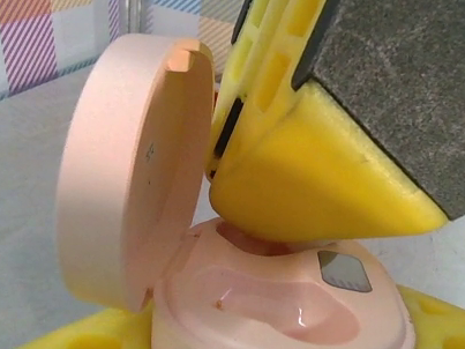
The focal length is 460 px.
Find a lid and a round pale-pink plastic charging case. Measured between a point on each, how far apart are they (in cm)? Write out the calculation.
Lid: at (140, 128), depth: about 4.8 cm
Round pale-pink plastic charging case: at (257, 340), depth: about 5.3 cm
Gap across the image: about 2.8 cm
Depth gap = 5.3 - 4.8 = 0.5 cm
Total distance = sqrt(gap across the image^2 + depth gap^2) = sqrt(2.8^2 + 0.5^2) = 2.8 cm
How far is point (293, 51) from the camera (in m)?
0.068
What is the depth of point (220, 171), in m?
0.081
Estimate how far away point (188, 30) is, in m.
0.778
